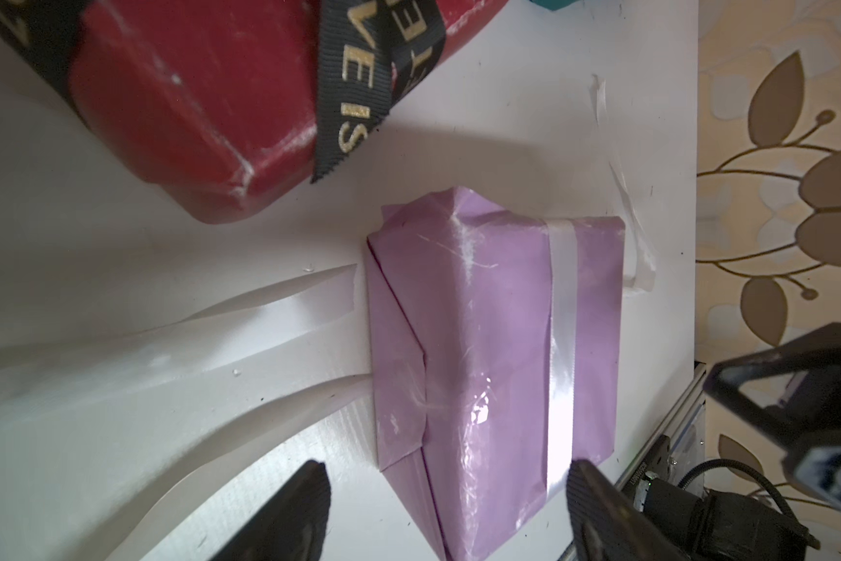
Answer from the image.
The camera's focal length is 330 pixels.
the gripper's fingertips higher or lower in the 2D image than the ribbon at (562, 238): lower
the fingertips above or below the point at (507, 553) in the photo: above
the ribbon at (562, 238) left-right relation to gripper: right
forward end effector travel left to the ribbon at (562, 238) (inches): 3.4
